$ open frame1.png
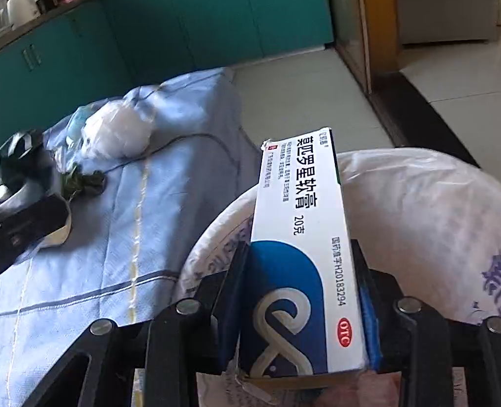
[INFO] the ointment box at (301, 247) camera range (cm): 11.0
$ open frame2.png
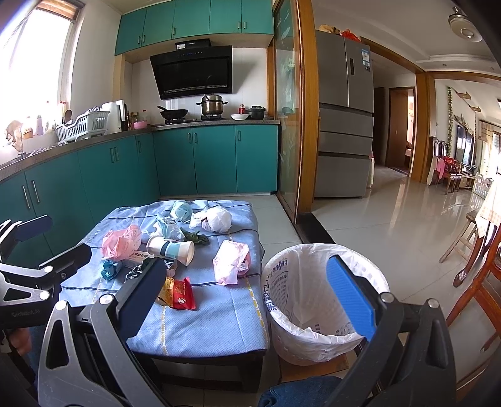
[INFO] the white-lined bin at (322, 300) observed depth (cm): 48.1
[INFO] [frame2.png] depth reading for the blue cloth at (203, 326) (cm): 25.2
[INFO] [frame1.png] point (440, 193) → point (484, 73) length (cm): 141.4
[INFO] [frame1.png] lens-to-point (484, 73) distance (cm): 105.5
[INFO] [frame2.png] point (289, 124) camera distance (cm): 152.0
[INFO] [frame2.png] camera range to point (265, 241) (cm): 131.7
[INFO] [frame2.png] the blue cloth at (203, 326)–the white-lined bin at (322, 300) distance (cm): 37.8
